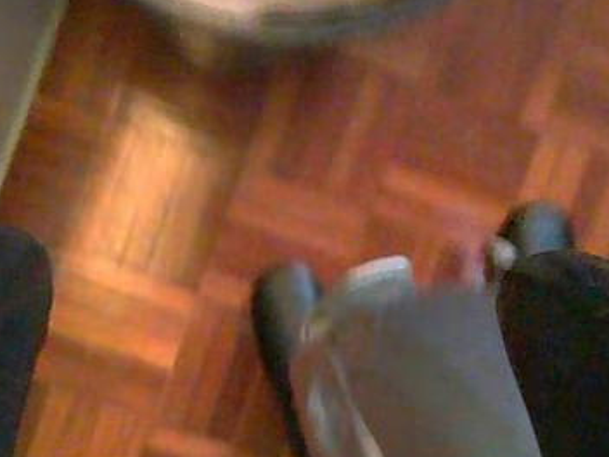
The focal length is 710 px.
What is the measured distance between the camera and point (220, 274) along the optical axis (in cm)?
61.0

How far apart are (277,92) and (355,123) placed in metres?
0.074

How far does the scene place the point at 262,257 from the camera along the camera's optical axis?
61.7 cm

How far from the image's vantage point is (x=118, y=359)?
60.0 centimetres

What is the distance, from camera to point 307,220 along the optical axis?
0.622 meters

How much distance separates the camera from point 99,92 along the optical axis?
23.06 inches

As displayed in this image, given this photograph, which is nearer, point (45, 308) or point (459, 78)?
point (45, 308)

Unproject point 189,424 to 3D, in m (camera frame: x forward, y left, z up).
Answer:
(0.609, 0.102, -0.175)

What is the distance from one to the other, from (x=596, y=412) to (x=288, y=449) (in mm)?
578

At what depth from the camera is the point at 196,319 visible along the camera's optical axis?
0.609 metres

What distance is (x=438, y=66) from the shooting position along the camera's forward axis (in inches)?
25.03

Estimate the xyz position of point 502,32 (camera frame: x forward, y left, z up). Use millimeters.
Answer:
(643, -174, 174)

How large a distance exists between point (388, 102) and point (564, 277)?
1.814ft

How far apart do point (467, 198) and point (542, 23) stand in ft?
0.551

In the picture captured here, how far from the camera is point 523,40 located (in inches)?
25.47

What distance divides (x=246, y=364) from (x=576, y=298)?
55.3 cm

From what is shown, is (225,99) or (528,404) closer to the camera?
(528,404)

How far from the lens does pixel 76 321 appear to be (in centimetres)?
59.8

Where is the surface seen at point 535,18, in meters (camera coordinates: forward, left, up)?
(0.646, -0.203, 0.186)

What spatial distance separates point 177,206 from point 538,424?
527 mm
